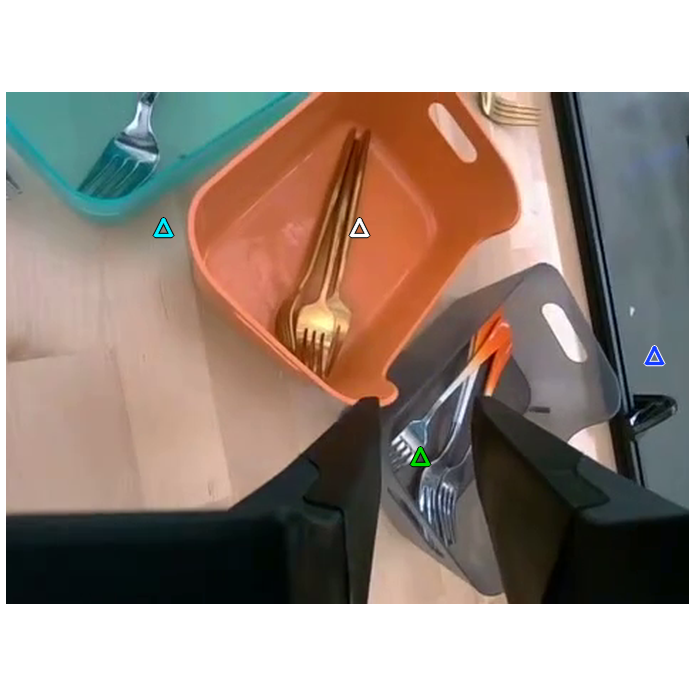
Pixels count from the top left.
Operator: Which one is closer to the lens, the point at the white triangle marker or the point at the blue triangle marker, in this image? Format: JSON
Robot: {"estimate": "point at the white triangle marker"}
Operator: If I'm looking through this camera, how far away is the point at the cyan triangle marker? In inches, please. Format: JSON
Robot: {"estimate_in": 11.1}
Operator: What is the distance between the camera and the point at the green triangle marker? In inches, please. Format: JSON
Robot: {"estimate_in": 13.3}
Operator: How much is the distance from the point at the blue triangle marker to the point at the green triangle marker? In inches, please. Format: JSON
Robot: {"estimate_in": 83.5}
